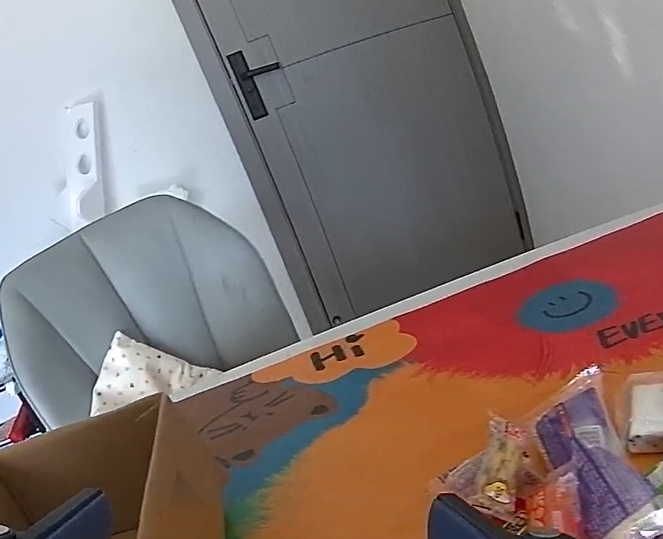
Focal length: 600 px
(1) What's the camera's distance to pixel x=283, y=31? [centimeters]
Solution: That's 183 cm.
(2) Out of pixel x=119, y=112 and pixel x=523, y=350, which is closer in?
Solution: Should be pixel x=523, y=350.
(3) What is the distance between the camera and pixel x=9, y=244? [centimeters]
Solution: Close to 189 cm.
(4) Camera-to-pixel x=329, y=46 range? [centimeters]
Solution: Roughly 186 cm from the viewpoint.
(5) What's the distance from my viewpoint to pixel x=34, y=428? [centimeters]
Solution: Pixel x=34, y=428 sits about 186 cm away.
